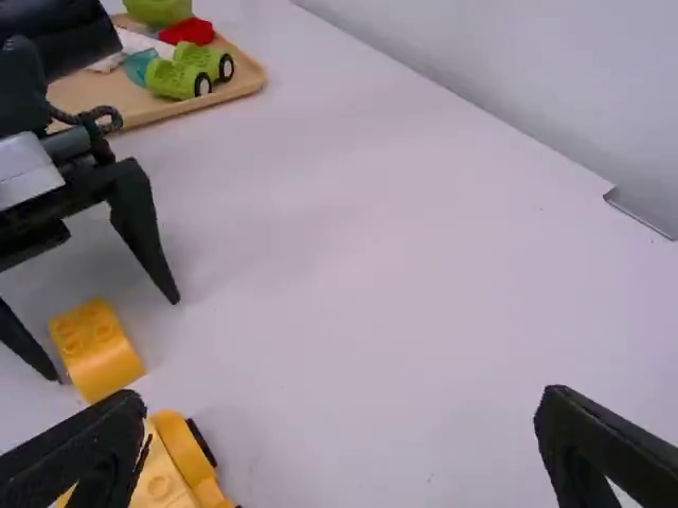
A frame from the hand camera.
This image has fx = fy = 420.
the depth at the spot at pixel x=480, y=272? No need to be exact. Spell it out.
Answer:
Thirty centimetres.
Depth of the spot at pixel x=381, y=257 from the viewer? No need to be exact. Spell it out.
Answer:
Thirty centimetres.
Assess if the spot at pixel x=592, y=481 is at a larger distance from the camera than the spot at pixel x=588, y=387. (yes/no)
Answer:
No.
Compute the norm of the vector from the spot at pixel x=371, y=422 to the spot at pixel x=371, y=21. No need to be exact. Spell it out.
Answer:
Fifty-four centimetres.
